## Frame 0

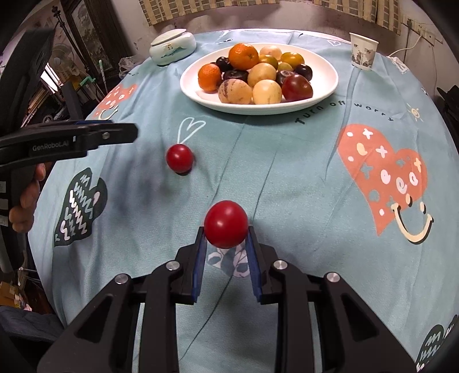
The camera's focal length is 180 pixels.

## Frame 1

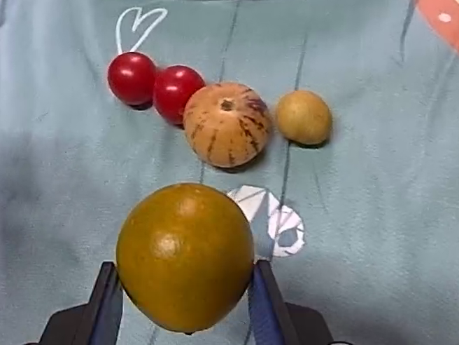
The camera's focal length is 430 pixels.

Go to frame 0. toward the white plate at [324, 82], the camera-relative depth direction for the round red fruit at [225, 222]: farther
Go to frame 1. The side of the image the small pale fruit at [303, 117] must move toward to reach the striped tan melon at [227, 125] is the left.
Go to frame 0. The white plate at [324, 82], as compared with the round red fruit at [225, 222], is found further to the right in the image.
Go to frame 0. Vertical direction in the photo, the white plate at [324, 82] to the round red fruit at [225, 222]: down.
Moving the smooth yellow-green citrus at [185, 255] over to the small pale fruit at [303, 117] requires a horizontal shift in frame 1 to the right.
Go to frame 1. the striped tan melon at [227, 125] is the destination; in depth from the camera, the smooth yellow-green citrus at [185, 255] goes farther
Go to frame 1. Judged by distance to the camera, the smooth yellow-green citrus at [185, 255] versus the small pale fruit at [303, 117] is closer.
